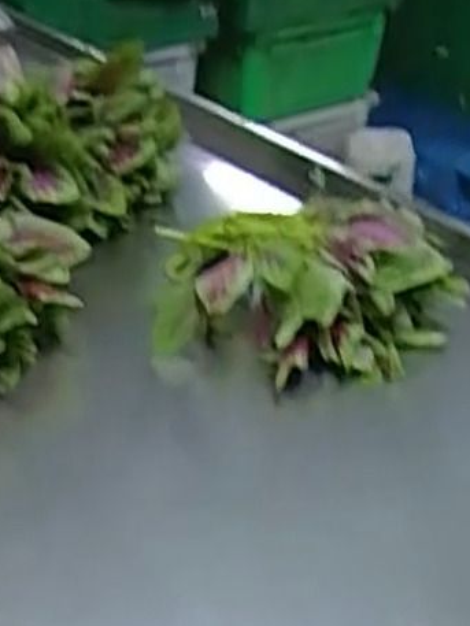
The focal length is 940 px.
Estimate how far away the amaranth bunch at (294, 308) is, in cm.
95.1
